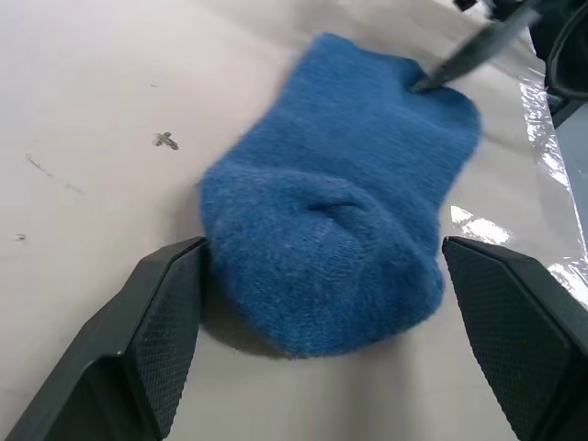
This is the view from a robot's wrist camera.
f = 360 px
* **the spot at (x=344, y=249)/the spot at (x=413, y=214) closer to camera:** spot at (x=344, y=249)
* **direct distance the spot at (x=336, y=83)–the spot at (x=198, y=325) (m):** 0.119
* **the spot at (x=491, y=256) distance from lens (m):** 0.079
* **lens-to-spot at (x=139, y=410) distance (m):** 0.061
* **3D distance between the spot at (x=139, y=410) and the spot at (x=531, y=73) (m):** 0.285
* **the spot at (x=336, y=83) z-depth (m):** 0.157
